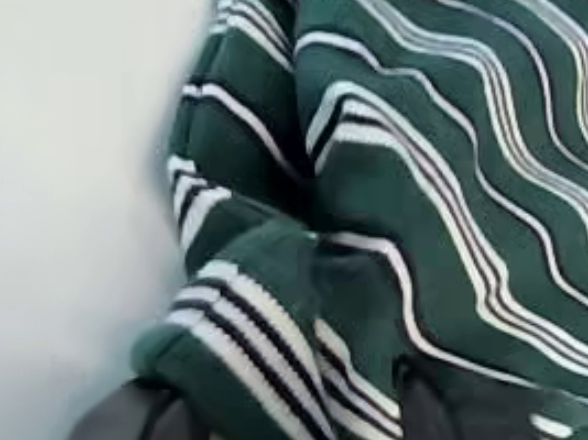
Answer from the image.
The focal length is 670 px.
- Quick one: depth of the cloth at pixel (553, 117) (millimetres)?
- 189 mm.
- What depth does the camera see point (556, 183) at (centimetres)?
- 18.1 cm.
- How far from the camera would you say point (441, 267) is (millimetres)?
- 133 mm.
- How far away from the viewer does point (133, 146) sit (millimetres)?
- 112 mm.
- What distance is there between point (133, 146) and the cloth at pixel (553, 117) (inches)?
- 5.0 in.
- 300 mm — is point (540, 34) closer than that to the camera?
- Yep.
